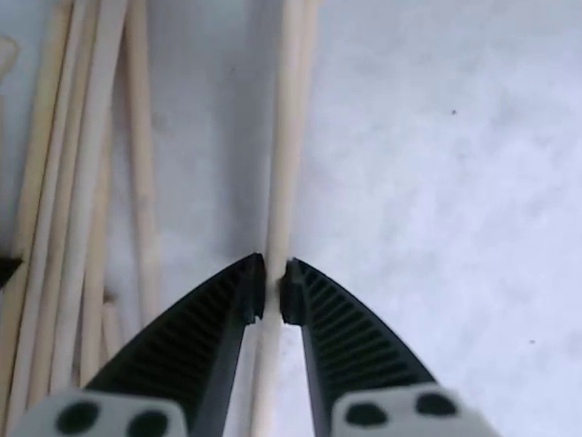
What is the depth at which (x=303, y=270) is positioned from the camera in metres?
0.12

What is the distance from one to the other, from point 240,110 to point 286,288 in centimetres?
5.1

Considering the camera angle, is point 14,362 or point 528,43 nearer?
point 528,43

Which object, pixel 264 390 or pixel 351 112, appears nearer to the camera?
pixel 351 112

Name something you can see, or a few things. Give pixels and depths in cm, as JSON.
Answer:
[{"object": "single chopstick", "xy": [286, 132], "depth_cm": 11.7}]

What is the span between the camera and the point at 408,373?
0.277ft

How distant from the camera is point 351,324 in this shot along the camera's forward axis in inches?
3.93

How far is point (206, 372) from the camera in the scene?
0.283 feet

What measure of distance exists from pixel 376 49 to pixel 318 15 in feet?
0.06

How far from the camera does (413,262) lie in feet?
0.43

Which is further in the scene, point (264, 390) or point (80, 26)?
point (264, 390)

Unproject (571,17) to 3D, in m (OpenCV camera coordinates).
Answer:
(0.073, -0.052, 0.113)

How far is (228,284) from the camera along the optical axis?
115mm

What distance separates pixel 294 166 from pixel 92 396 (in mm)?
74

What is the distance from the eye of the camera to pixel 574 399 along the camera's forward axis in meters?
0.14

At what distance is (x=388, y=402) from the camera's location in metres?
0.08

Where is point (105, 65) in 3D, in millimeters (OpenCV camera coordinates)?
(-50, -41, 115)

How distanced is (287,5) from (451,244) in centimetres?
8.2
